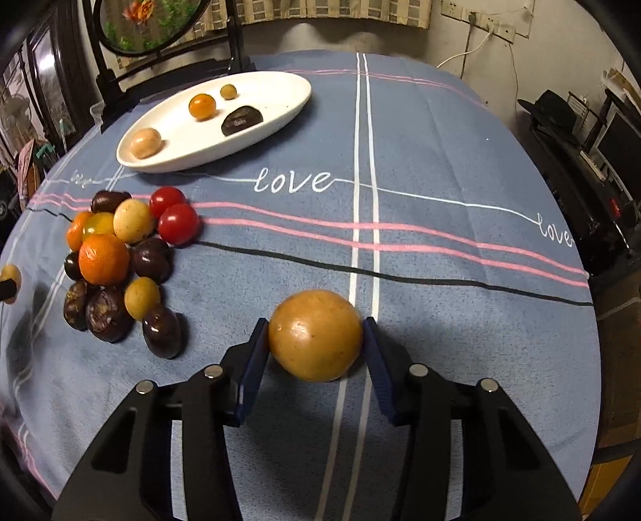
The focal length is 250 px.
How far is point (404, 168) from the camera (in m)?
0.184
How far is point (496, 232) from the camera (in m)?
0.146
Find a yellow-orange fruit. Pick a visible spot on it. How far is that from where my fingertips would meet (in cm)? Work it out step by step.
Where the fingertips would meet: at (319, 329), depth ≈ 12.9 cm
Yellow-orange fruit: at (315, 335), depth ≈ 9.8 cm
Forward = object depth - fingertip depth = 9.8 - 12.9 = -3.1 cm
Right of the fingertips ≈ -0.2 cm
Down from the fingertips ≈ -0.7 cm
Straight-line distance = √(forward² + right² + down²) = √((-3.1)² + (-0.2)² + (-0.7)²) = 3.2 cm
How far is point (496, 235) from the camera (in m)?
0.144
